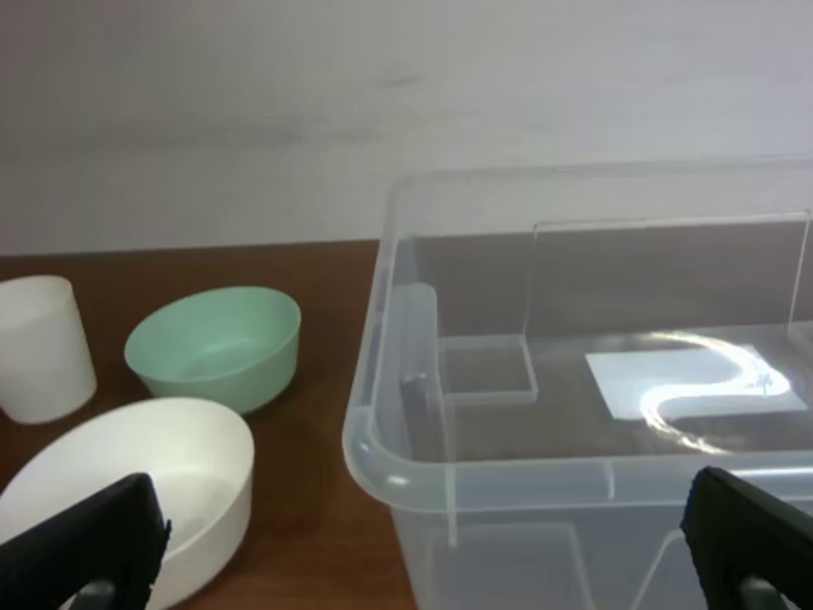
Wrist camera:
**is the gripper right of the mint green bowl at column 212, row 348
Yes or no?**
yes

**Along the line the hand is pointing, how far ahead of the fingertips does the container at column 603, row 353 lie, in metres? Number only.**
0.283

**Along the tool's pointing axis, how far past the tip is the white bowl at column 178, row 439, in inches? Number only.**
7.0

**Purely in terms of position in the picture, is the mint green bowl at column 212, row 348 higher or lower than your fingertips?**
higher

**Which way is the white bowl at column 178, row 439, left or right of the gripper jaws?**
left

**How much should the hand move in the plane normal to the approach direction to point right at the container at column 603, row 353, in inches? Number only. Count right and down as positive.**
[5.1, 5.5]

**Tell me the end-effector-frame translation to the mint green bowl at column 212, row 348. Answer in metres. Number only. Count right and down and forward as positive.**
[-0.172, 0.147, 0.302]

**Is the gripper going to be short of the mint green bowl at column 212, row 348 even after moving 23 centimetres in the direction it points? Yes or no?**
yes

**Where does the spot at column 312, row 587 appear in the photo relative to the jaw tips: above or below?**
below

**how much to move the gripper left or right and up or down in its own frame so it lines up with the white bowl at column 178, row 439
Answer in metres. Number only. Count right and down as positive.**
[-0.145, 0.135]

